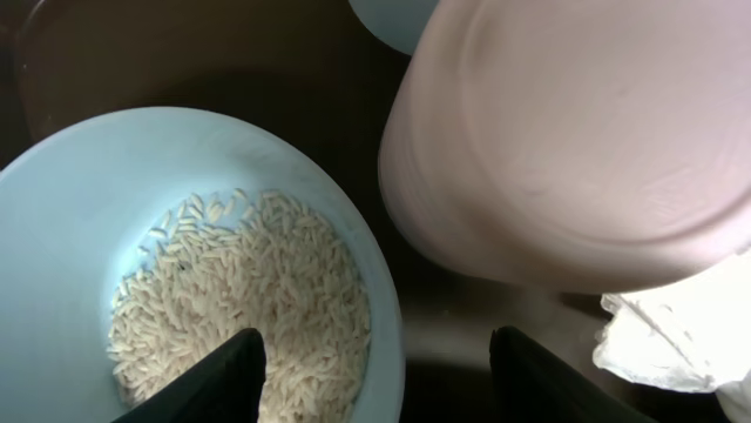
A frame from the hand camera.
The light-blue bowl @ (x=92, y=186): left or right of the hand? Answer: left
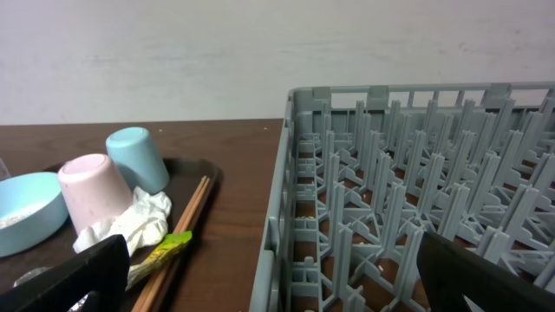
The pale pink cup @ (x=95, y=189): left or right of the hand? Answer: left
